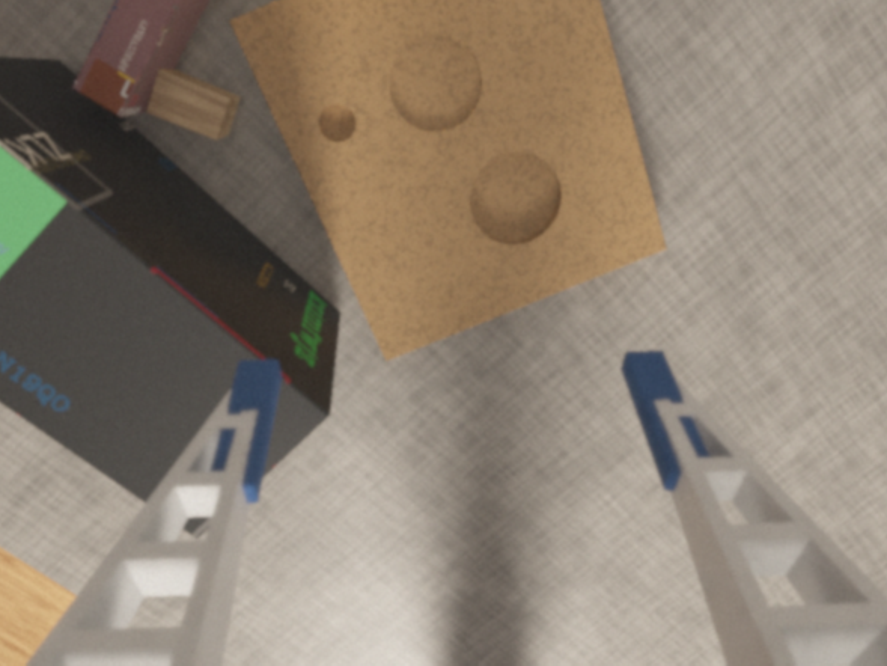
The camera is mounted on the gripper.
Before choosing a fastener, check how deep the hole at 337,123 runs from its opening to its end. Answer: 0.7 cm
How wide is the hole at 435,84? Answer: 4.3 cm
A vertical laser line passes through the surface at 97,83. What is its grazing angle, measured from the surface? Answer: 90°
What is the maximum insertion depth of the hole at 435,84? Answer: 0.3 cm
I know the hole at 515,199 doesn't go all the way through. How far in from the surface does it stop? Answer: 0.8 cm
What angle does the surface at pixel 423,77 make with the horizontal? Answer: 0°
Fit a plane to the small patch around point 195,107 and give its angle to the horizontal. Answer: 0°
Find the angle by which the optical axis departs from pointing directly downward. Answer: 23°
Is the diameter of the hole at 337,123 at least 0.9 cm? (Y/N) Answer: Y
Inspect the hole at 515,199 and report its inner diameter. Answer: 4.6 cm
